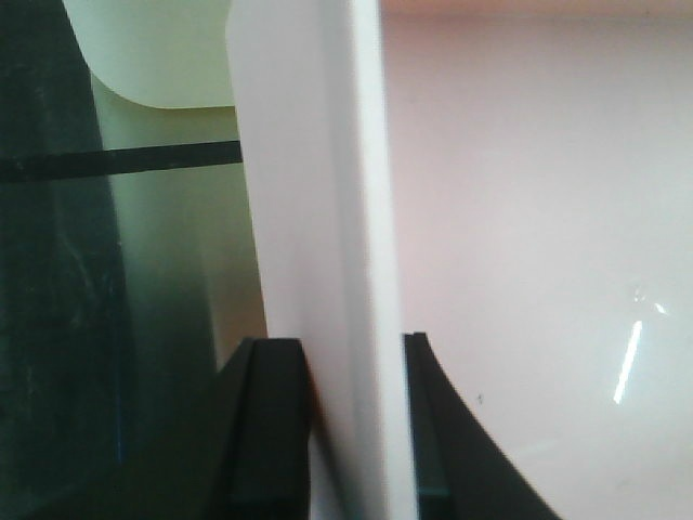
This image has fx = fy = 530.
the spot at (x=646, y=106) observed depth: 21.6 centimetres
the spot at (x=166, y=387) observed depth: 27.8 centimetres
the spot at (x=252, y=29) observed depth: 12.6 centimetres
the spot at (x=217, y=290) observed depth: 30.3 centimetres
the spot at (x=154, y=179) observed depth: 31.7 centimetres
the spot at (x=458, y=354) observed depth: 18.6 centimetres
